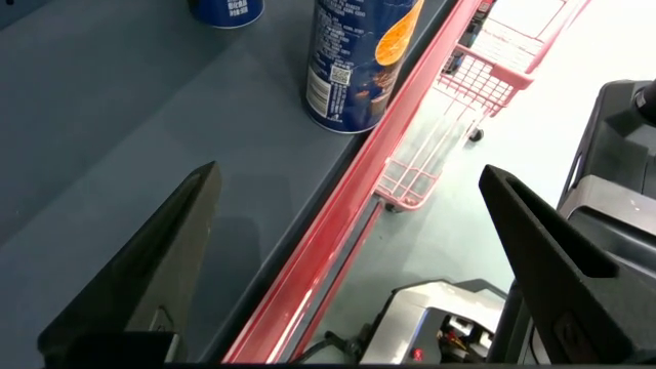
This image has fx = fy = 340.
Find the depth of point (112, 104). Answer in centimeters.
roughly 24.6 cm

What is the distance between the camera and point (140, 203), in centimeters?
roughly 21.4 cm

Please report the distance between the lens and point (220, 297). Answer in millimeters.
roughly 192 mm

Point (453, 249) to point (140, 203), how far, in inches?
roughly 48.0 in

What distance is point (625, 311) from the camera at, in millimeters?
roughly 72 mm

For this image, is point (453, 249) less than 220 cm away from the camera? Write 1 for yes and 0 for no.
1

